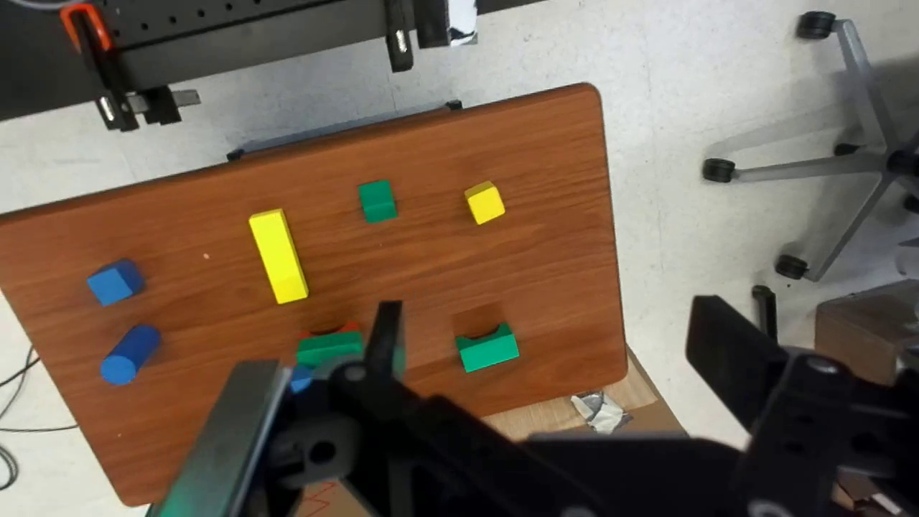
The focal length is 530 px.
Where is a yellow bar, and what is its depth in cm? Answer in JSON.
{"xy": [266, 223], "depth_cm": 48.8}
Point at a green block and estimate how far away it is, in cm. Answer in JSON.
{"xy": [486, 350], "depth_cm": 55.9}
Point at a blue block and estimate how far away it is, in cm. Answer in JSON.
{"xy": [116, 282], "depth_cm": 47.2}
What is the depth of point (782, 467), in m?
0.078
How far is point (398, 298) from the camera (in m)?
0.555
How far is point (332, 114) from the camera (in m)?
1.229
